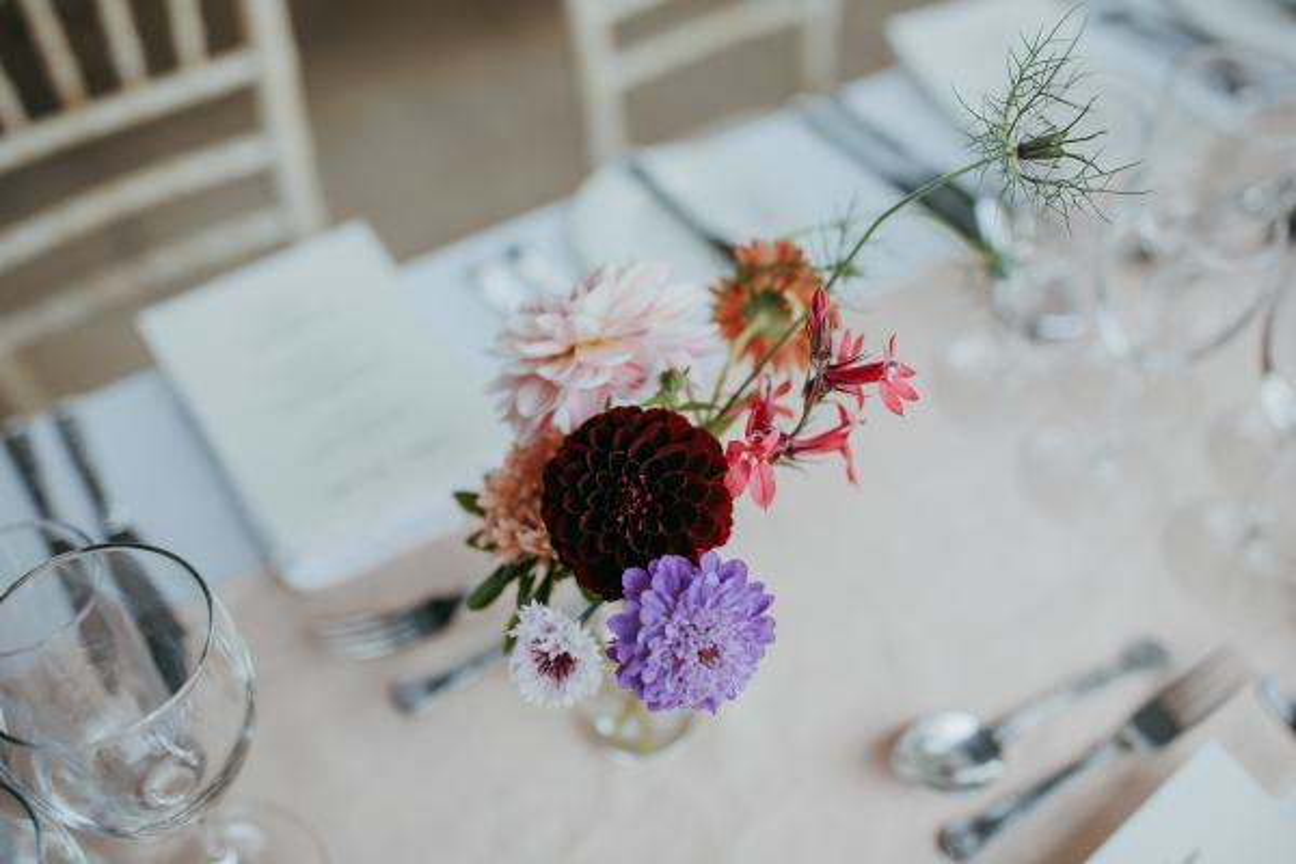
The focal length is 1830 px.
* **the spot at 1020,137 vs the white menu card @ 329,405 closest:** spot at 1020,137
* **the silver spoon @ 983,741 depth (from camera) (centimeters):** 93
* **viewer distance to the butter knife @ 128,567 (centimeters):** 83
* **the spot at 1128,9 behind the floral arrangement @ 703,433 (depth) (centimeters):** 62
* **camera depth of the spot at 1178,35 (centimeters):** 133
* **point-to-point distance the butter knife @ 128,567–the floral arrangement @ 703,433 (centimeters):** 28
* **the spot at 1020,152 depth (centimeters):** 72
